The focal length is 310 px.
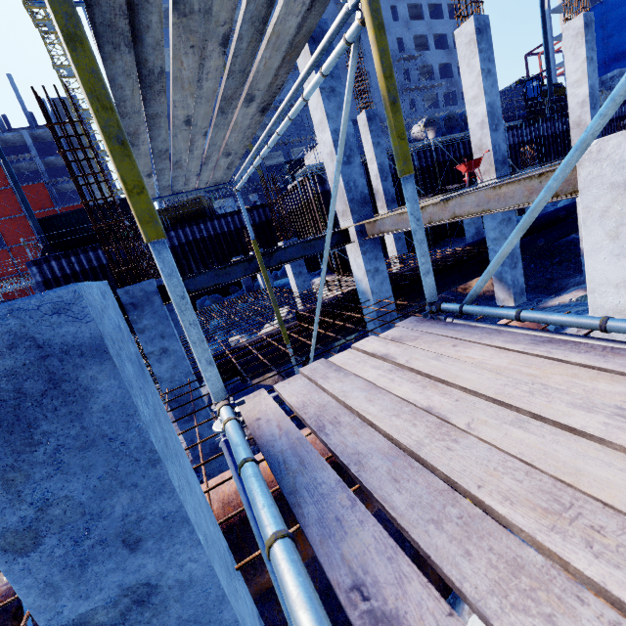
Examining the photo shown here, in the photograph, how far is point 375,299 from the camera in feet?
25.3

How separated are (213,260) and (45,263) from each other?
9.70 metres

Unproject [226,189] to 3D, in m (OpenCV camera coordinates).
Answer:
(-10.35, -14.79, 37.41)

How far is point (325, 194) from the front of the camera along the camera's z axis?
17.2 m

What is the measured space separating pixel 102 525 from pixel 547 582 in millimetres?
1492

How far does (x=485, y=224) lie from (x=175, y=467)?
35.5 ft

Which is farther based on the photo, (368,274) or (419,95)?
(419,95)

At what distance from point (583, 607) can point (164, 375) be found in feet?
20.8

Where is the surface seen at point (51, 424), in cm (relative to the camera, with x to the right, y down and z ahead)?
(-97, 41, 116)

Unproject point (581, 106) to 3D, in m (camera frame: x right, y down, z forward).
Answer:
(9.11, -7.02, 10.62)

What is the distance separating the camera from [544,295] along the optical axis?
1284 centimetres

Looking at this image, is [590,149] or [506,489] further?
[590,149]

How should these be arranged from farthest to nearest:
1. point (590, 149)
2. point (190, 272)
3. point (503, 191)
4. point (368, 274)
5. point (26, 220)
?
point (26, 220), point (190, 272), point (368, 274), point (503, 191), point (590, 149)

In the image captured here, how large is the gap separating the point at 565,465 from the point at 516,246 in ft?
35.4

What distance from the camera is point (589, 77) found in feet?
33.7

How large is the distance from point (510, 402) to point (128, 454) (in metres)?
1.47

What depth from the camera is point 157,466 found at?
1321 mm

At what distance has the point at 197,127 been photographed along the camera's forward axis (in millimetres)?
2953

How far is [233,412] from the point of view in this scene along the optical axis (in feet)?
4.97

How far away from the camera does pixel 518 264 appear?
9781 mm

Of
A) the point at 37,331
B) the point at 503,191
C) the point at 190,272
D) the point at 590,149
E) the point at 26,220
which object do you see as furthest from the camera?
the point at 26,220

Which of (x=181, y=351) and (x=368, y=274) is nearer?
(x=181, y=351)

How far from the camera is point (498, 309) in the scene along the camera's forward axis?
1.71m
